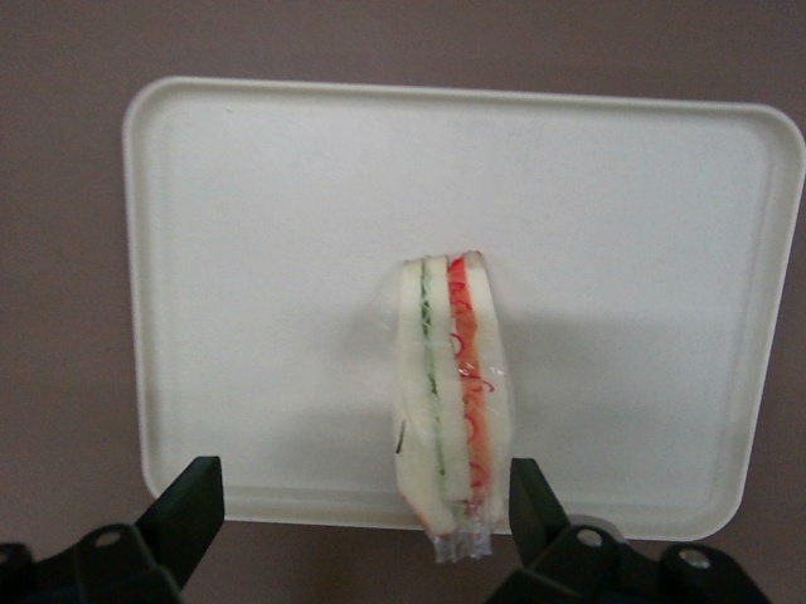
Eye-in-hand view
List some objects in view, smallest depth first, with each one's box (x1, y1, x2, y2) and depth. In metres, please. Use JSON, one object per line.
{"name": "wrapped sandwich", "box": [394, 252, 511, 561], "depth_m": 0.238}
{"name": "white plastic tray", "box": [123, 78, 805, 539], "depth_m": 0.283}

